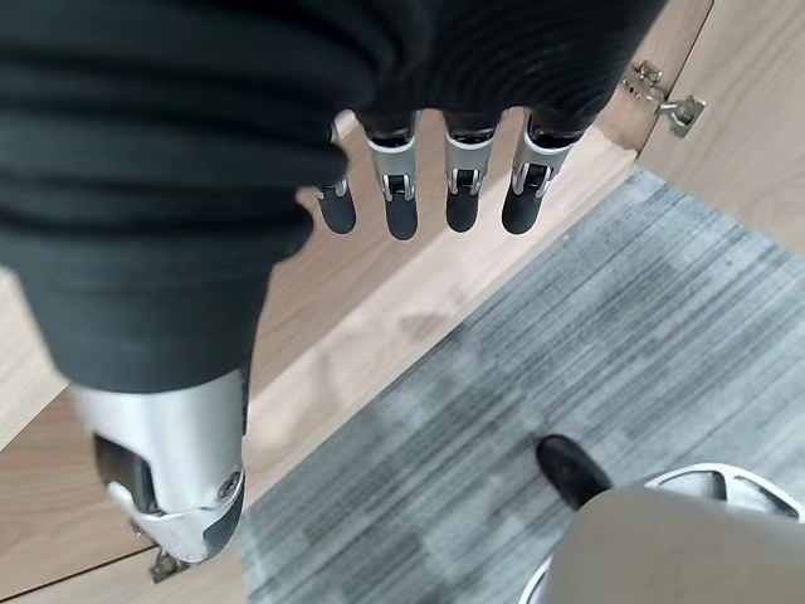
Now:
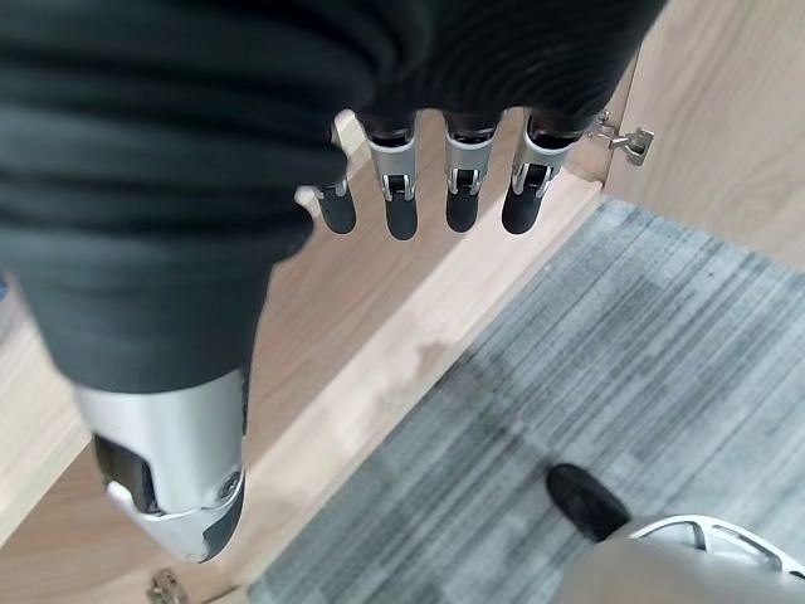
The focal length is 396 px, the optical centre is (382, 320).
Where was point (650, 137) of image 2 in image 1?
[701, 108]
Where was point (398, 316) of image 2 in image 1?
[408, 271]
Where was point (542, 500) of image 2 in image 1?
[530, 466]
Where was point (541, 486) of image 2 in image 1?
[531, 453]
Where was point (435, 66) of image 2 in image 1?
on the gripper
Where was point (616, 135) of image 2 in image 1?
[666, 100]
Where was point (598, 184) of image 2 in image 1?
[632, 153]
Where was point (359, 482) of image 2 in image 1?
[350, 432]
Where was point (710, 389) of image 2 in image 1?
[709, 376]
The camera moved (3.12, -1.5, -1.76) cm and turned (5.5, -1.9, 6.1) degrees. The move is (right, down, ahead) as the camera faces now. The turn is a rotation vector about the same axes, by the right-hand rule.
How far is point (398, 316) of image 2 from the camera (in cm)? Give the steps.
Match in image 1: (408, 271)
Lens distortion: small
Without the rotation = (408, 271) rotated by (-5.5, 1.9, -6.1) degrees = (418, 306)
Shift in x = 418 - 398 = 20 px
Pixels from centre = 418 - 382 = 36 px
Depth = (focal length · move right - pixels from centre · move ahead) / shift = (396 · 3.12 - 36 · (-1.76)) / 20 = (1235.52 - (-63.36)) / 20 = 1298.88 / 20 = 64.9 cm
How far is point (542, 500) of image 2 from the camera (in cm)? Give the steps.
Match in image 1: (530, 466)
Lens distortion: small
Without the rotation = (530, 466) rotated by (-5.5, 1.9, -6.1) degrees = (569, 495)
Shift in x = 569 - 542 = 27 px
Pixels from centre = 569 - 382 = 187 px
Depth = (focal length · move right - pixels from centre · move ahead) / shift = (396 · 3.12 - 187 · (-1.76)) / 27 = (1235.52 - (-329.12)) / 27 = 1564.64 / 27 = 57.9 cm
